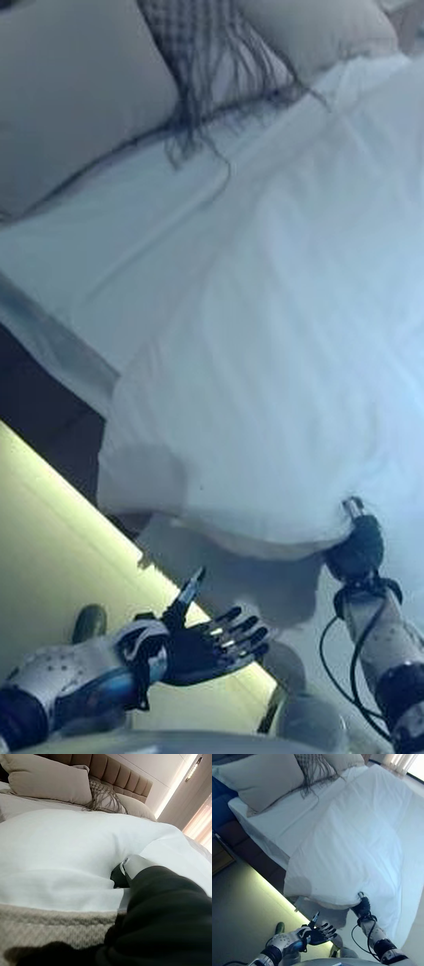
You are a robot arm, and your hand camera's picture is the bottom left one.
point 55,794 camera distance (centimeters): 83.7
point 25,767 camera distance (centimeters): 75.2
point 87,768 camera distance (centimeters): 115.1
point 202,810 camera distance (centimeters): 228.8
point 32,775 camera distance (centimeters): 75.4
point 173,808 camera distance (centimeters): 235.7
